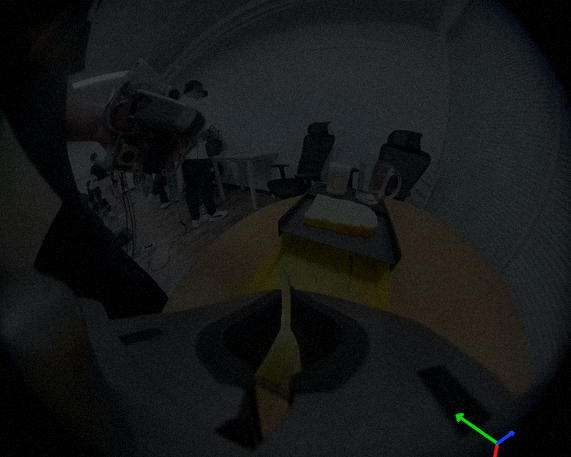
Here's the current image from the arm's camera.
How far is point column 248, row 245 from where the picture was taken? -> 29.2 centimeters
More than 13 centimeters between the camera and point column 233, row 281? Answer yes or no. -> yes
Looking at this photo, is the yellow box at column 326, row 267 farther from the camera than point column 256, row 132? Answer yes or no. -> no
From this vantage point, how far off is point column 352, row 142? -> 131.8 centimeters
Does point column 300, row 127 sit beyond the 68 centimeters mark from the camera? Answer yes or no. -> yes
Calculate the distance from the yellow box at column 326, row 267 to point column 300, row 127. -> 188.3 centimeters
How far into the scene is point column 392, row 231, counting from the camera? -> 20.8 centimeters
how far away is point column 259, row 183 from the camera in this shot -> 228.9 centimeters
